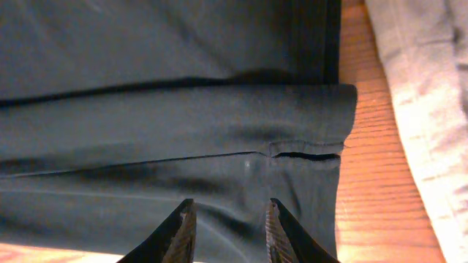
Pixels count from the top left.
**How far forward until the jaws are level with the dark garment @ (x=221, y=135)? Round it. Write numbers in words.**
Three inches.

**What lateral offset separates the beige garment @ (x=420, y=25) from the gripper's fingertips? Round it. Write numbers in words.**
Four inches right.

